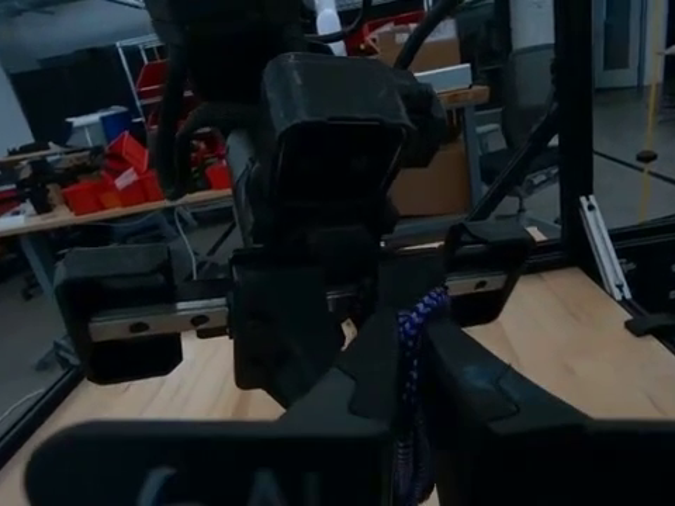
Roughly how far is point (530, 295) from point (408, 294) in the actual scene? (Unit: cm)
about 51.2 centimetres

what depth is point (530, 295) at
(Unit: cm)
about 61.3 centimetres

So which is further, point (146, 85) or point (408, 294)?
point (146, 85)

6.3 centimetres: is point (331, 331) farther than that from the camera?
yes

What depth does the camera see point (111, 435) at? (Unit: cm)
about 3.6 centimetres

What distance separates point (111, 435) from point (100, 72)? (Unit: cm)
about 523.0 centimetres

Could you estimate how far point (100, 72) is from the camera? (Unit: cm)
about 445.5 centimetres

